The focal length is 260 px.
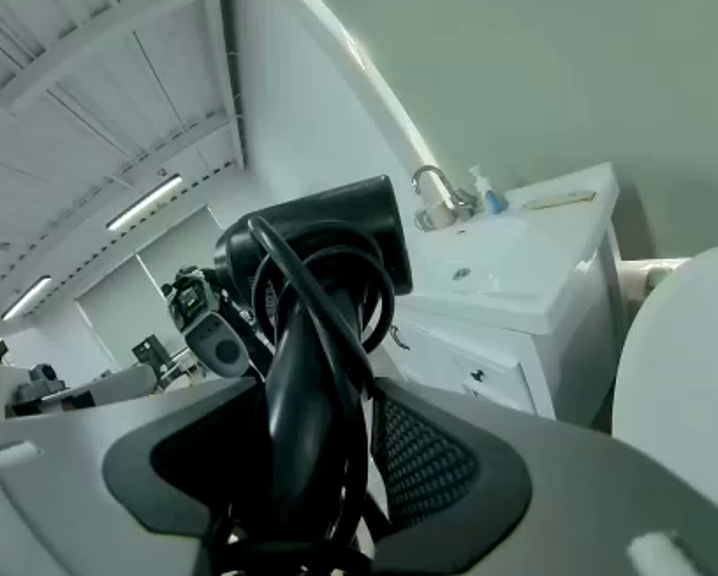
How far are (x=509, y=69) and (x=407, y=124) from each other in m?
0.564

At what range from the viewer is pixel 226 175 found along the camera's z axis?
3.426 metres

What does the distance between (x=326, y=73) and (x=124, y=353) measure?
176.79 inches

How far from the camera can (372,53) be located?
3.088 ft

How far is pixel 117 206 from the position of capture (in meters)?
2.589

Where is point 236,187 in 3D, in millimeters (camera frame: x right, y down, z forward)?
(-1818, -1492, 3520)

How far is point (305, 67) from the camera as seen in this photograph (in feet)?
3.746

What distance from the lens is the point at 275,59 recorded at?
4.231ft

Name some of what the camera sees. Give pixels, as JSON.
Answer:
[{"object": "barrel", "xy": [329, 243]}]

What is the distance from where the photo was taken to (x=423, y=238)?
1142 millimetres

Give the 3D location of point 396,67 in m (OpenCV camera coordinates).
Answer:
(0.191, -0.922, 0.913)

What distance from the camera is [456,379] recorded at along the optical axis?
0.829m

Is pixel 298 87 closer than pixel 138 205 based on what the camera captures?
Yes

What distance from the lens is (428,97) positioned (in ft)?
2.969

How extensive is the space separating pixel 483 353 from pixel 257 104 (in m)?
2.685

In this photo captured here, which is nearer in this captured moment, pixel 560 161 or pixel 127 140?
pixel 560 161

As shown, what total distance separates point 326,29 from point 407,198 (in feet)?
3.111
